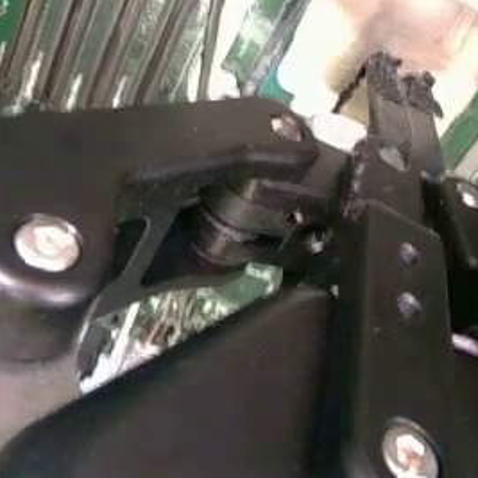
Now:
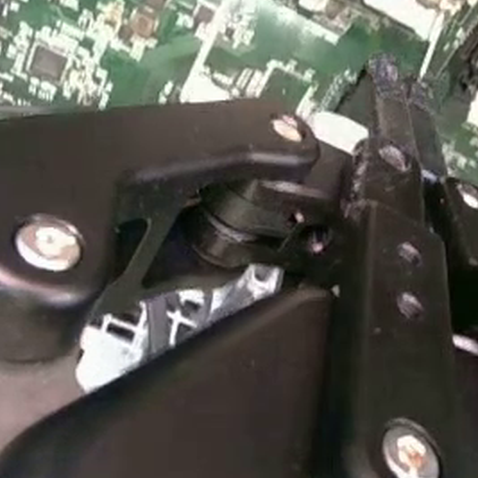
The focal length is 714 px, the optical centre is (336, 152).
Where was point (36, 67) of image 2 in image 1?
out of view
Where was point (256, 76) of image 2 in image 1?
hidden
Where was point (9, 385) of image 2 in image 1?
on the gripper
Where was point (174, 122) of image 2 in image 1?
on the gripper
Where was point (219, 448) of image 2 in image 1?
on the gripper
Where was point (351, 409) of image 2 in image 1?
on the gripper
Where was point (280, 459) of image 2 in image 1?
on the gripper
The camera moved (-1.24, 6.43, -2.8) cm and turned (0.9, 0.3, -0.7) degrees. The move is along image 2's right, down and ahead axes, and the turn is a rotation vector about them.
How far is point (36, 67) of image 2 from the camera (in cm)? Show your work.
In image 1: out of view, so can't triangulate
Depth by eye ≈ 23.6 cm
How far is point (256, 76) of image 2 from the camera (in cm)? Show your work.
In image 1: hidden, so can't triangulate
Depth by eye ≈ 23.8 cm
